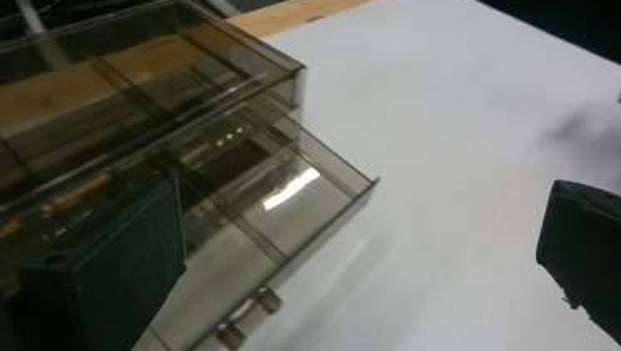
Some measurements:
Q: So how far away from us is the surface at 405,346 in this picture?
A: The depth is 0.225m.
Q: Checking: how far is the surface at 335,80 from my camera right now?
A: Estimated at 0.404m.
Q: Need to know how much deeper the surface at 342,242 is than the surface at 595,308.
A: About 0.201m further away.
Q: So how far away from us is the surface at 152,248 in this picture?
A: I'd estimate 0.076m.
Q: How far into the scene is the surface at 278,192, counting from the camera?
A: Maybe 0.296m.
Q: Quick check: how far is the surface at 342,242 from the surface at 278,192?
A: Around 0.067m.
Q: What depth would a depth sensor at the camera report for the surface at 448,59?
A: Around 0.455m.
